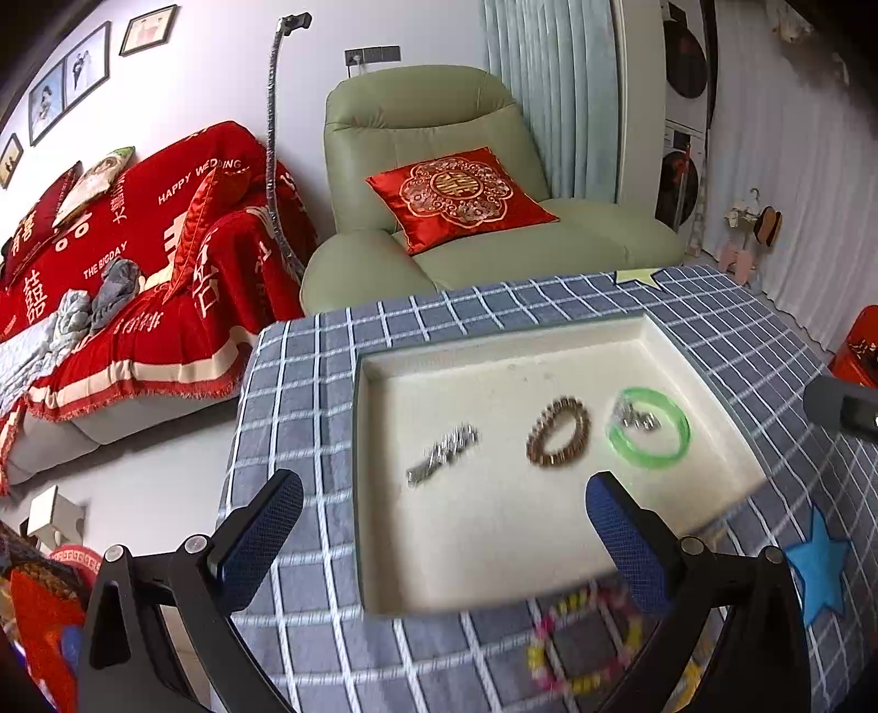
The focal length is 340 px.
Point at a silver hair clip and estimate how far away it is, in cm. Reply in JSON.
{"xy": [443, 451], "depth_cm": 23.7}
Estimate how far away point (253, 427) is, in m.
0.266
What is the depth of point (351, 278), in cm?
59.7
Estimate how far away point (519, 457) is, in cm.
23.1
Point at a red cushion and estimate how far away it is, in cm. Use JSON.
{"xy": [452, 196], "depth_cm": 79.5}
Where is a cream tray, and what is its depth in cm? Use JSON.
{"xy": [498, 528], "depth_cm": 19.5}
